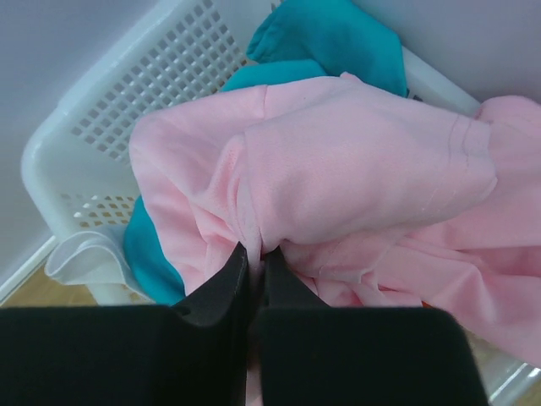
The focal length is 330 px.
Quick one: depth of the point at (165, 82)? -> 29.4 centimetres
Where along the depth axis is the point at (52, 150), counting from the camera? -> 26.6 centimetres
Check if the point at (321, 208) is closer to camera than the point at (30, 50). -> yes
